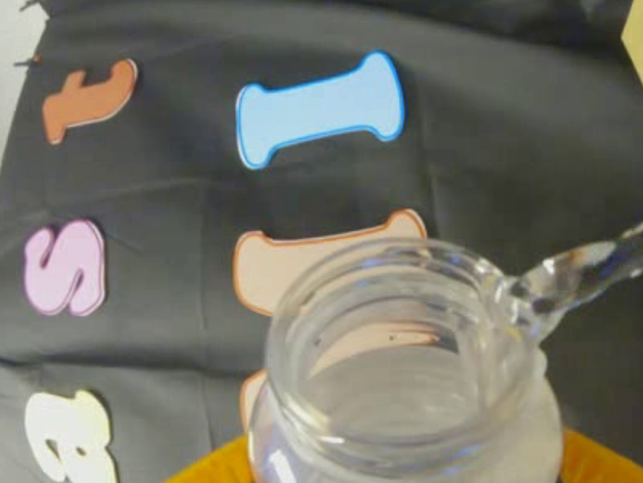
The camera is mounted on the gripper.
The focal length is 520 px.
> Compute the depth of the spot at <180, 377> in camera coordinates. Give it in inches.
30.5
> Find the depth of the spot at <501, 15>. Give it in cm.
77.6
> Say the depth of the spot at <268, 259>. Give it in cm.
78.4
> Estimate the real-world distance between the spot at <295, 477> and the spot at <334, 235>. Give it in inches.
26.0
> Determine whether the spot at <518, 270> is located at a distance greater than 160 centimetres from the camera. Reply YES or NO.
NO.
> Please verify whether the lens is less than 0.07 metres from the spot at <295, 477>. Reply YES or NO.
NO.
